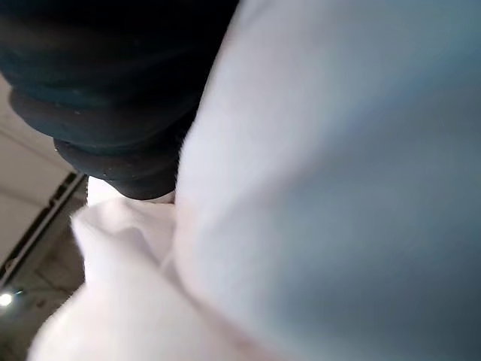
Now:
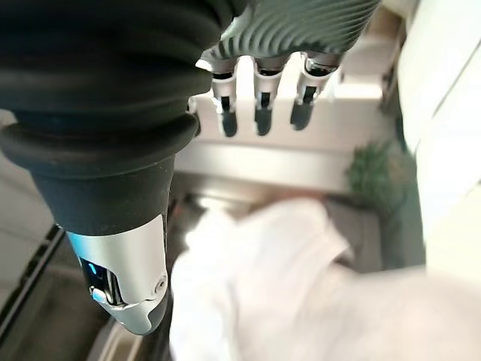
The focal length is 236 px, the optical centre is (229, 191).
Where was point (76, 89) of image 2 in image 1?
on the gripper
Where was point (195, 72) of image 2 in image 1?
on the gripper
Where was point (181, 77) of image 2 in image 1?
on the gripper
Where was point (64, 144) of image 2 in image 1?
on the gripper
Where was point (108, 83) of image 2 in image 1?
on the gripper
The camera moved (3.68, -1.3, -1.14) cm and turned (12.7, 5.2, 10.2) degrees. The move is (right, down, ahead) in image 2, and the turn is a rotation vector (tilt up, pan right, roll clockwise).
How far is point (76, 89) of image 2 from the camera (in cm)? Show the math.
In image 1: it moves with the camera, so can't triangulate
Depth by eye ≈ 4.4 cm
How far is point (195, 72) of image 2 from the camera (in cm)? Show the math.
In image 1: it moves with the camera, so can't triangulate
Depth by eye ≈ 5.9 cm
